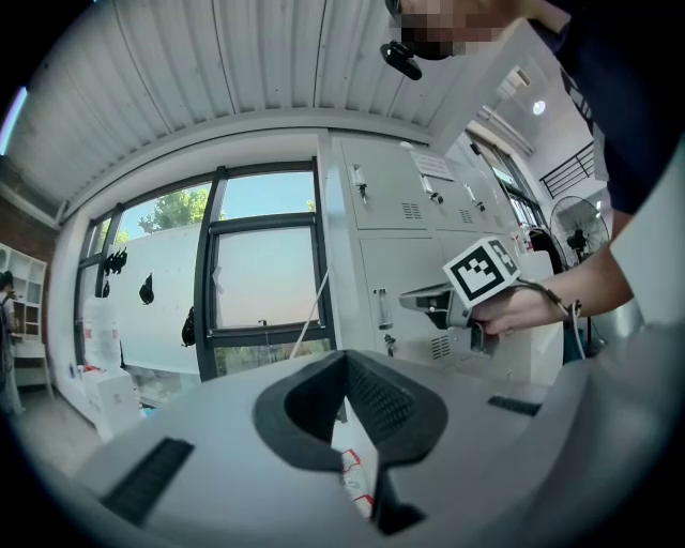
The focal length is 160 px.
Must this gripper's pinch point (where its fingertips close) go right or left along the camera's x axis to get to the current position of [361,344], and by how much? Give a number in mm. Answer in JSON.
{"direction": "right", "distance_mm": 37}

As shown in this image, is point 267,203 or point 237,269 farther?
point 267,203

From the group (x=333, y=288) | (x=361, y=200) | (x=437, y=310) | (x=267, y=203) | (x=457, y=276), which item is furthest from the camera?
(x=267, y=203)

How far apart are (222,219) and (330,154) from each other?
3.444 feet

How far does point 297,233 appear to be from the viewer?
1204 mm

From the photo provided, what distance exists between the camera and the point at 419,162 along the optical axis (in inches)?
23.36

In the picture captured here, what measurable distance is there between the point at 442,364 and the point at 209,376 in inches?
53.85

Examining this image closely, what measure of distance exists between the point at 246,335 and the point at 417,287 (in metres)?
1.069

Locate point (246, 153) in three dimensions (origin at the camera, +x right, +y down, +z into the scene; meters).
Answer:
(-0.874, -1.077, 1.131)

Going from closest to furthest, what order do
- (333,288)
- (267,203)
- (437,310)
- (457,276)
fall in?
1. (457,276)
2. (437,310)
3. (333,288)
4. (267,203)

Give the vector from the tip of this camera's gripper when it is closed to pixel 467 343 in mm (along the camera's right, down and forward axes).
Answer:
(176, 51, 86)

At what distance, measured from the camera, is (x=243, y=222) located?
1093mm

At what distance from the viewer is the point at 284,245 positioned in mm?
1167

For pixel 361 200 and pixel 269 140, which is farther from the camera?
pixel 269 140

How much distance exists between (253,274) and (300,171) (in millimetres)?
1065

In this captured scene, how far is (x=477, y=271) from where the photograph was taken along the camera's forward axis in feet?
0.532

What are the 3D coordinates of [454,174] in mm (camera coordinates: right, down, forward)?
(541, -480, 630)

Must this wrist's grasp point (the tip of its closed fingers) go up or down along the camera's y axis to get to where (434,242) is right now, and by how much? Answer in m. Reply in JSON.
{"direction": "up", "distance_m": 0.155}

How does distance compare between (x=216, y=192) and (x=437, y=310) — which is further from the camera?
(x=216, y=192)

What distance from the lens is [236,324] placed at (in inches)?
38.82

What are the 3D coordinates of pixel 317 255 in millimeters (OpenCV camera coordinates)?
(-192, -128, 1157)

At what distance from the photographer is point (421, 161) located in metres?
0.598

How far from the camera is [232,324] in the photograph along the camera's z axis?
3.222 ft

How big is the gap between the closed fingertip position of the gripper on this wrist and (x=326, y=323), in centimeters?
97.8

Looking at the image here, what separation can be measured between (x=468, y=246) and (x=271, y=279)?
1154 millimetres

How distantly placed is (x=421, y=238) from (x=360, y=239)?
0.208m

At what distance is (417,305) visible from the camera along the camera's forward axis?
0.825 ft
